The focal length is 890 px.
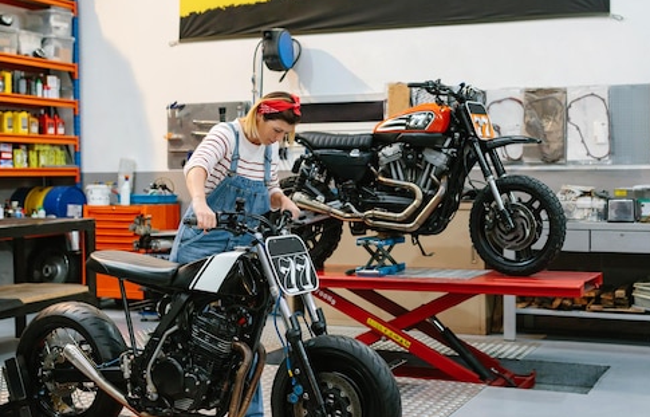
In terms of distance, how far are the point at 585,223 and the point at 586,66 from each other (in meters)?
1.33

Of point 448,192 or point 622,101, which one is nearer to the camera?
point 448,192

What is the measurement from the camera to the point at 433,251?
6.69 meters

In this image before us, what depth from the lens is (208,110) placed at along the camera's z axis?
8143 millimetres

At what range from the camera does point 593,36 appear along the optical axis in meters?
6.68

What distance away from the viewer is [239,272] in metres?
3.27

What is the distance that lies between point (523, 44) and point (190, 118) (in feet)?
10.1

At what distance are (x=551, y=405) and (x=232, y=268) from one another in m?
2.08

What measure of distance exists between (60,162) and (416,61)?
3.62 meters

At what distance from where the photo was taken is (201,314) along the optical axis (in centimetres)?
341

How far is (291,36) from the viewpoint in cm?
777

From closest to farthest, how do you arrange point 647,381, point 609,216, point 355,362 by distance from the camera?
point 355,362, point 647,381, point 609,216

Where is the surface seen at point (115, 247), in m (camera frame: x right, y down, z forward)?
(-1.86, 0.35, 7.95)

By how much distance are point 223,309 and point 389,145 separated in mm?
2434

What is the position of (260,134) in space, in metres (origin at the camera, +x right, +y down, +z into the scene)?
(-0.27, -0.30, 3.70)

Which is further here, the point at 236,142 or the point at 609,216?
the point at 609,216

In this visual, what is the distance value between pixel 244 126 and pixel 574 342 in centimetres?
358

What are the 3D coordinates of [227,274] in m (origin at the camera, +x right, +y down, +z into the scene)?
(-0.36, 0.24, 3.29)

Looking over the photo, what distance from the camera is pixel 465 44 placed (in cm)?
713

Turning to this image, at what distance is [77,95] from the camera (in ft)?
28.6

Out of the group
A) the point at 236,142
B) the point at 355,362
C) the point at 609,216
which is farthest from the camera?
the point at 609,216

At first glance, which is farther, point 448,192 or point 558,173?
point 558,173

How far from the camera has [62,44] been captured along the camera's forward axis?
28.1ft
